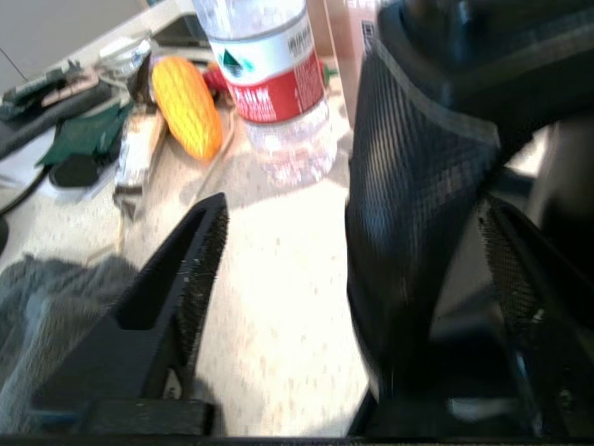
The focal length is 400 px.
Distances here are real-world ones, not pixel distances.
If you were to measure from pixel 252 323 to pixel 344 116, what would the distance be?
192mm

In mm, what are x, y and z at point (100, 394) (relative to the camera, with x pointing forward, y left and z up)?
(67, 32, -28)

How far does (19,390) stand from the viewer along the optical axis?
0.583ft

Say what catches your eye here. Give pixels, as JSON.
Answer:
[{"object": "grey cloth", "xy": [34, 323]}, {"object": "water bottle", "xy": [275, 93]}]

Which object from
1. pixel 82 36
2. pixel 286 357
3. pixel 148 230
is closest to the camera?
pixel 286 357

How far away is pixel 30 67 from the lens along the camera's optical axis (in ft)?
4.85

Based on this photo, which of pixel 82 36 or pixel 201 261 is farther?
pixel 82 36

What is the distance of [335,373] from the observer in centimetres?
20.7

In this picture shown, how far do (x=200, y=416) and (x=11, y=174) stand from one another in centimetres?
45.5

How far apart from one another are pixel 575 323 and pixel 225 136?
0.33 metres

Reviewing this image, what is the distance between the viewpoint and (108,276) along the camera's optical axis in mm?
235

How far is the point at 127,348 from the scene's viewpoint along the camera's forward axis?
7.5 cm

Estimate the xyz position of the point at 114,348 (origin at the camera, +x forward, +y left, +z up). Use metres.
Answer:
(0.075, 0.034, -0.023)

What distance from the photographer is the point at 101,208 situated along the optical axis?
1.148ft

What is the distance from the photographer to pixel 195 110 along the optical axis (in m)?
0.35

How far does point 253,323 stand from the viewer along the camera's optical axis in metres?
0.24

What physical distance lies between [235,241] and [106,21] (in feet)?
5.65

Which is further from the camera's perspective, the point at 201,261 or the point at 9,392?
the point at 9,392
